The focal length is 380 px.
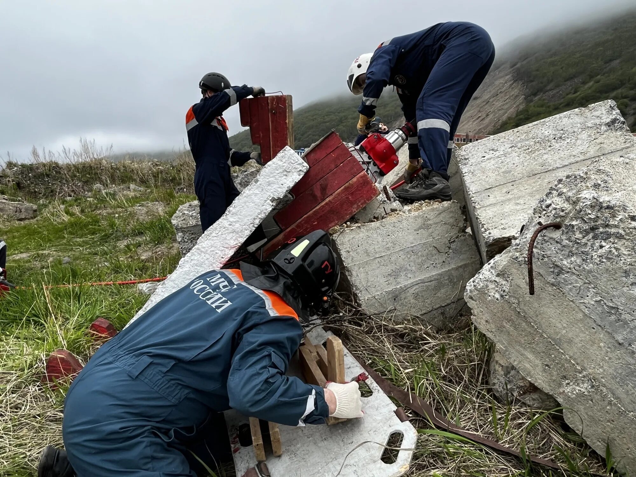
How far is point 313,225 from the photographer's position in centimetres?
257

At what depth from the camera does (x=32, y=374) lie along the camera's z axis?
7.46ft

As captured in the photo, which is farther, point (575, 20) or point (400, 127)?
point (575, 20)

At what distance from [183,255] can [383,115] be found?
40.7 meters

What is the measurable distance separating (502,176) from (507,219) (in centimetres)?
52

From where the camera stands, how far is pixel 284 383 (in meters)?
1.50

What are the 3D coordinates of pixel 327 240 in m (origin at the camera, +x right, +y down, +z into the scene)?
(0.05, 0.01, 1.94)

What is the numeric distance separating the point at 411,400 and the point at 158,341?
1.24m

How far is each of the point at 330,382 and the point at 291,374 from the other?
1.08 feet

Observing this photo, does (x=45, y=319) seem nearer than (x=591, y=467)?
No

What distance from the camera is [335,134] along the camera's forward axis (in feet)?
8.25

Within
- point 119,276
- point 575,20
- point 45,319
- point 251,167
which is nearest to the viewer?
point 45,319

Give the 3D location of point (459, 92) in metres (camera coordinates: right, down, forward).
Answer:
(1.09, -1.12, 2.95)

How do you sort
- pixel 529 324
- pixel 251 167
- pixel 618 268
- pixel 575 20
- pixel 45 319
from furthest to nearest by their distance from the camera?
1. pixel 575 20
2. pixel 251 167
3. pixel 45 319
4. pixel 529 324
5. pixel 618 268

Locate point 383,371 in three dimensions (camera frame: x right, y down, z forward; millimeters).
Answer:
(372, 759, 2189)

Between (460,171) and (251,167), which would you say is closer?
(460,171)

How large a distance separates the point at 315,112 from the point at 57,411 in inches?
2210

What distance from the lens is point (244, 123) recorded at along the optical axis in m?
3.71

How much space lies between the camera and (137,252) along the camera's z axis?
4609 millimetres

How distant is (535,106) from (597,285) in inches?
1293

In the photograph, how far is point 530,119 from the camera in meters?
26.9

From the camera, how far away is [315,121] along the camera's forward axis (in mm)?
44375

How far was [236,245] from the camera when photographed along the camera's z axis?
7.71ft
